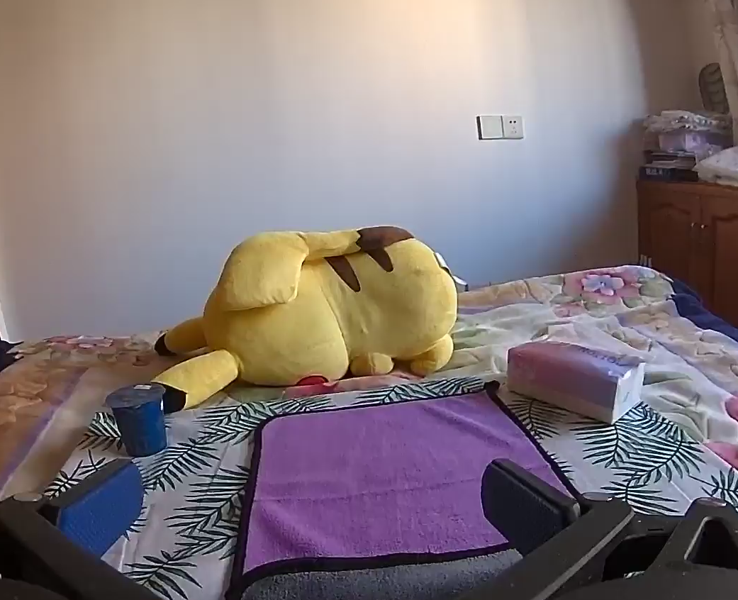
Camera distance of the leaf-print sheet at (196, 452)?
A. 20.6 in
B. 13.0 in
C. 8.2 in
A
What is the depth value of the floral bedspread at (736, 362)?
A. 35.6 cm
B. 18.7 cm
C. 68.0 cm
C
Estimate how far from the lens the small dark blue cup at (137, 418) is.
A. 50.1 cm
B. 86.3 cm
A
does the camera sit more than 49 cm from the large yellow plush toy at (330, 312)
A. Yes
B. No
A
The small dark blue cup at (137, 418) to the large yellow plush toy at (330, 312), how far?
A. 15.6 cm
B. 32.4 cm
B
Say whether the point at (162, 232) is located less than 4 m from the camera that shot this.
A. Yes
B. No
A
